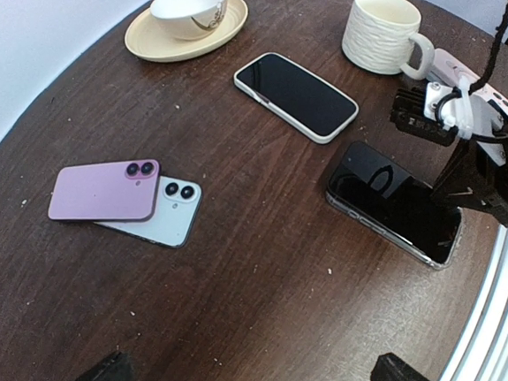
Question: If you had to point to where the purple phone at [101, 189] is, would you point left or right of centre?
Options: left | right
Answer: left

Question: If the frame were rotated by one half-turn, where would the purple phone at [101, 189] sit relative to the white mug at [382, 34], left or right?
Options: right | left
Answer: right

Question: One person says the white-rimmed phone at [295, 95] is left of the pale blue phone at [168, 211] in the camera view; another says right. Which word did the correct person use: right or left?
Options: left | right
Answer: right

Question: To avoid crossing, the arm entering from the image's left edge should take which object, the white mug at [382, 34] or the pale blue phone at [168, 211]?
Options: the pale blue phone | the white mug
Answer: the pale blue phone

